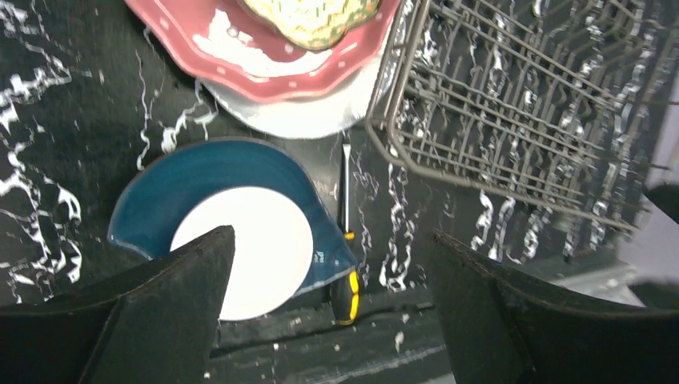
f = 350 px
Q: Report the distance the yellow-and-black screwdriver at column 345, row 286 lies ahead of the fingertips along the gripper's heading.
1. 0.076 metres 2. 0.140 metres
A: 1
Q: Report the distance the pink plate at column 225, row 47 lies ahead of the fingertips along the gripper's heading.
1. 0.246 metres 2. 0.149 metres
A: 2
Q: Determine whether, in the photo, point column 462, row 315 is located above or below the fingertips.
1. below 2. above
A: 1
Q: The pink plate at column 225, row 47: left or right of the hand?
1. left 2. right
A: 1
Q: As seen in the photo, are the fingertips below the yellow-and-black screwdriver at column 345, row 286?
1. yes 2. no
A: 2
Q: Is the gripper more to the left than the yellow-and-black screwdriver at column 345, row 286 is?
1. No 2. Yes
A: 2
